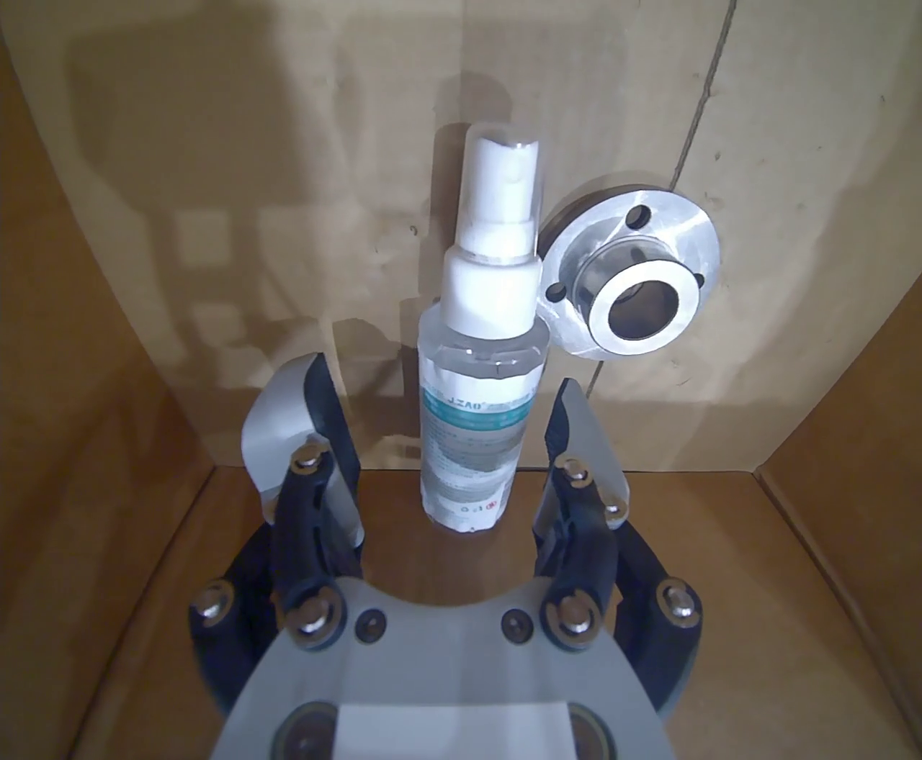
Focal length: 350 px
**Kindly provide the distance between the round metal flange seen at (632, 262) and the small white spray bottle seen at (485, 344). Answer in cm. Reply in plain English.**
The distance is about 4.4 centimetres.

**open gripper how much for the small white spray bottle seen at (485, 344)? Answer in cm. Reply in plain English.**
3.8 centimetres

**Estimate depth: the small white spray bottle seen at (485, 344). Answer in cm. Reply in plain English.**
I'd estimate 9.3 centimetres.

